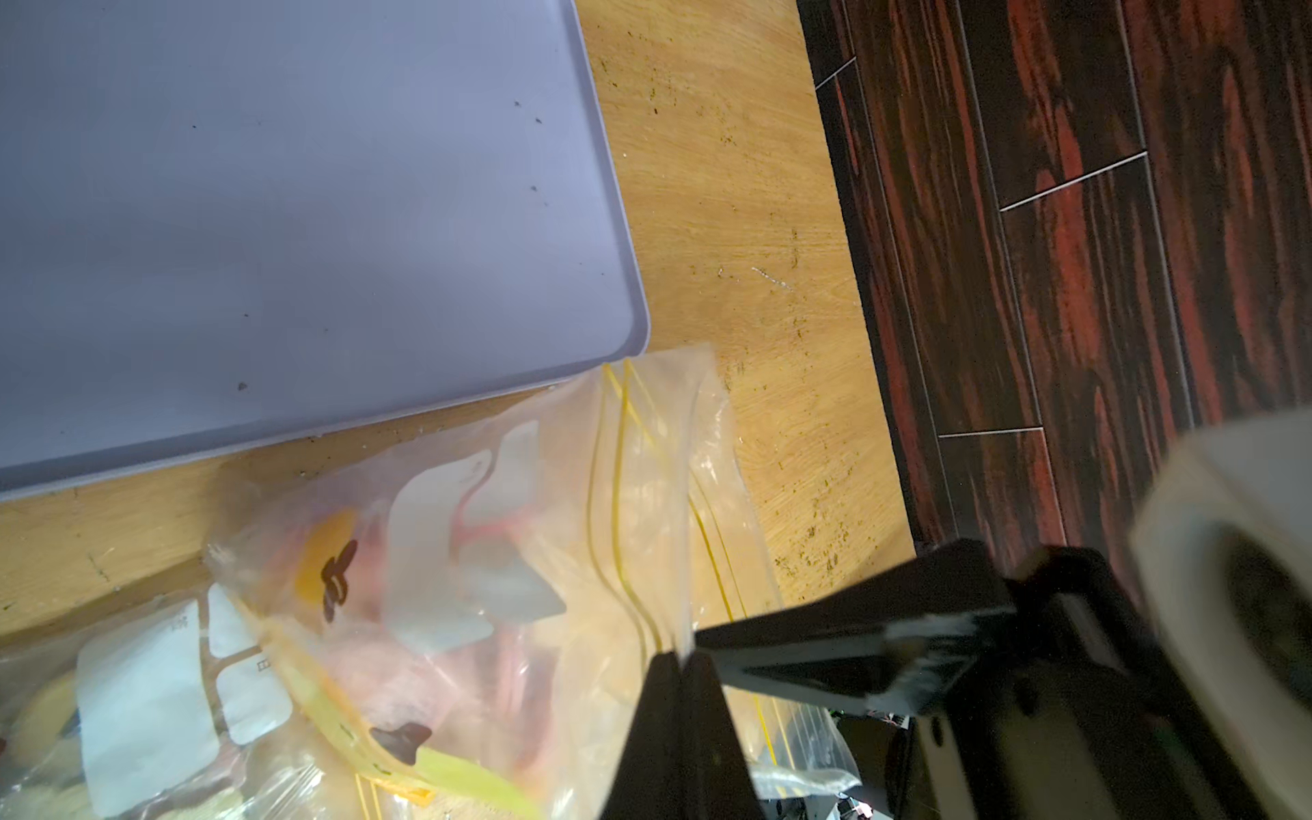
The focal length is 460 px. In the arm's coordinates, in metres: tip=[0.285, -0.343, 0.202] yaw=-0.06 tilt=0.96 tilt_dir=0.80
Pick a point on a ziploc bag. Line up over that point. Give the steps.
Ziploc bag: pixel (152, 724)
Going straight down, the gripper lands at: (420, 581)
Gap right in the image ≈ -0.084 m
Gap up in the image ≈ -0.033 m
Image right, in the arm's axes = (cos(yaw), sin(yaw)) = (cos(-0.06), sin(-0.06)) = (0.998, -0.060)
Image up, in the arm's axes = (-sin(yaw), cos(yaw)) = (0.060, 0.998)
Move = gap right · image right + gap up · image up = -0.084 · (0.998, -0.060) + (-0.033) · (0.060, 0.998) = (-0.086, -0.028) m
Target = tip + move = (0.285, -0.343) + (-0.086, -0.028) = (0.199, -0.371) m
Length of the move = √((-0.086)² + (-0.028)²) = 0.090 m
Lined up to begin with (within 0.02 m)? 0.090 ≥ 0.02, so no
